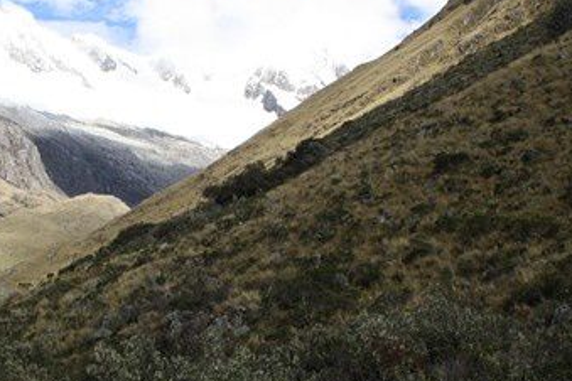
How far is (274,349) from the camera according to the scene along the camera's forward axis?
19828 mm

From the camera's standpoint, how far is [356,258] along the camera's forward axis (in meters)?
28.4

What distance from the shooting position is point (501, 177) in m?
31.0

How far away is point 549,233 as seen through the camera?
83.0ft

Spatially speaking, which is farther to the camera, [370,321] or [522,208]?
[522,208]

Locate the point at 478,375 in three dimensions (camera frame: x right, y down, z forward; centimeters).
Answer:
(339, 332, 1483)

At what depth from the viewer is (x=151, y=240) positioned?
46982 mm

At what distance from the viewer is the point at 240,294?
28.3 meters

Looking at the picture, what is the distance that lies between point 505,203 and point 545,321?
9.80 meters

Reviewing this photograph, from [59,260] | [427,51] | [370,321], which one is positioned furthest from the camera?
[427,51]

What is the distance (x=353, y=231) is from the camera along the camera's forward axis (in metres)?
31.0

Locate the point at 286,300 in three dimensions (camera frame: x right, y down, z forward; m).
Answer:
(-0.04, 3.64, 26.51)

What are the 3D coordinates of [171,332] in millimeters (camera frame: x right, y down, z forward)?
(-3839, 4771, 26492)

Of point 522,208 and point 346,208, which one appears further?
point 346,208

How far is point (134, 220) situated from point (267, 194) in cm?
2331

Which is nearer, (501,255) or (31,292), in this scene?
(501,255)

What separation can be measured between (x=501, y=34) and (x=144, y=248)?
120 feet

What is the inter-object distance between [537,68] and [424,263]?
19399 mm

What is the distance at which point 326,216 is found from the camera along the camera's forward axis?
33.8 m

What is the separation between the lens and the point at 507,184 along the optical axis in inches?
1190

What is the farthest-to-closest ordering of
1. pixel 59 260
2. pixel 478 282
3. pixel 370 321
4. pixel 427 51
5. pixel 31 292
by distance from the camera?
pixel 427 51, pixel 59 260, pixel 31 292, pixel 478 282, pixel 370 321

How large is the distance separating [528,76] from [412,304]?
2178 centimetres

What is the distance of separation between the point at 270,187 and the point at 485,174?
62.6ft
